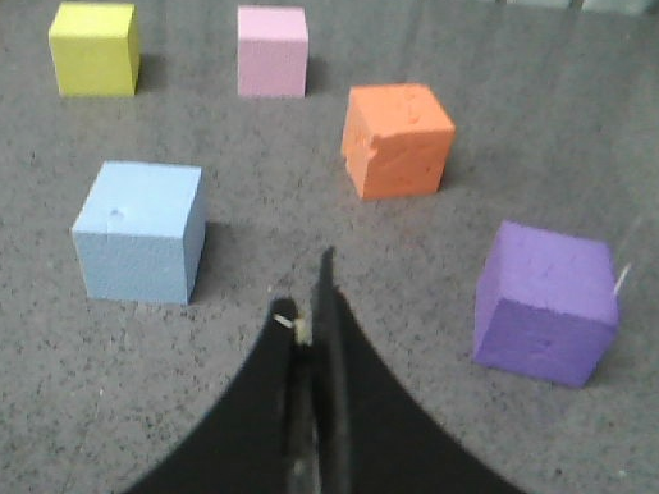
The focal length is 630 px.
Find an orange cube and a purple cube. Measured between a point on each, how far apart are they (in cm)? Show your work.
Orange cube: pixel (399, 132), depth: about 42.4 cm
Purple cube: pixel (545, 296), depth: about 32.2 cm
Gap in the image plane: about 10.6 cm
Depth gap = 42.4 - 32.2 = 10.2 cm
Total distance = sqrt(gap in the image plane^2 + depth gap^2) = sqrt(10.6^2 + 10.2^2) = 14.7 cm
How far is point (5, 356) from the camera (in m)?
0.345
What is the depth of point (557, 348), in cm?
33.1
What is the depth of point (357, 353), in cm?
9.0
